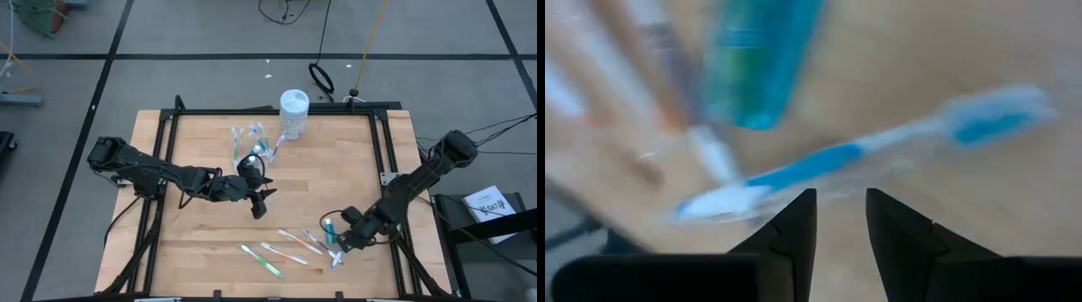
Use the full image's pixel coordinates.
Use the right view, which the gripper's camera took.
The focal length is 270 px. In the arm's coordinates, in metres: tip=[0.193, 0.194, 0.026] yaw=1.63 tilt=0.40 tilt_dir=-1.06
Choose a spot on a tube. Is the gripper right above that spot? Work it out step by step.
Tube: at (759, 68)
Spot straight below the gripper: (856, 163)
Error right in the image: about -0.048 m
Error up in the image: about 0.042 m
Image right, in the arm's axes = (cos(yaw), sin(yaw)) = (cos(1.63), sin(1.63)) = (-0.059, 0.998)
Image up, in the arm's axes = (-sin(yaw), cos(yaw)) = (-0.998, -0.059)
Move = error right * image right + error up * image up = -0.048 * (-0.059, 0.998) + 0.042 * (-0.998, -0.059) = (-0.039, -0.050) m
Target = tip + move = (0.193, 0.194) + (-0.039, -0.050) = (0.154, 0.144) m
Length of the move = sqrt((-0.039)^2 + (-0.050)^2) = 0.063 m
Lined up (within 0.02 m)? 0.063 >= 0.02, so no
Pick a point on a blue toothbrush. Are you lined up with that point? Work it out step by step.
Blue toothbrush: at (832, 159)
Spot straight below the gripper: (856, 163)
Error right in the image: about -0.012 m
Error up in the image: about 0.000 m
Image right, in the arm's axes = (cos(yaw), sin(yaw)) = (cos(1.63), sin(1.63)) = (-0.059, 0.998)
Image up, in the arm's axes = (-sin(yaw), cos(yaw)) = (-0.998, -0.059)
Move = error right * image right + error up * image up = -0.012 * (-0.059, 0.998) + 0.000 * (-0.998, -0.059) = (0.001, -0.012) m
Target = tip + move = (0.193, 0.194) + (0.001, -0.012) = (0.194, 0.182) m
Length of the move = sqrt(0.001^2 + (-0.012)^2) = 0.012 m
Lined up (within 0.02 m)? 0.012 < 0.02, so yes
